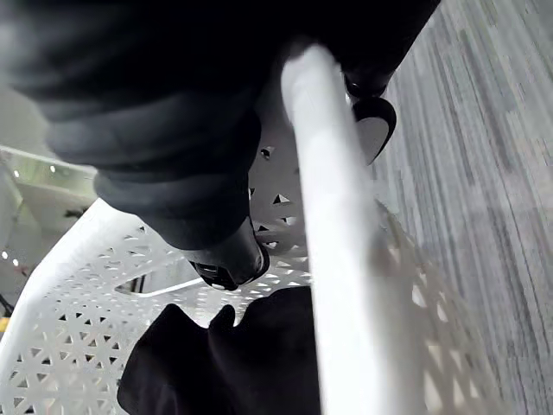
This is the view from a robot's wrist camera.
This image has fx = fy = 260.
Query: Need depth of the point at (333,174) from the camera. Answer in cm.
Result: about 4.9 cm
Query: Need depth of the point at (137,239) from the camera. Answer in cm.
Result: about 14.2 cm
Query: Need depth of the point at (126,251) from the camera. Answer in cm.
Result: about 15.6 cm
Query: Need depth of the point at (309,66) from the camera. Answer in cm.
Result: about 5.3 cm
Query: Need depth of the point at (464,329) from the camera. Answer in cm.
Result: about 7.5 cm
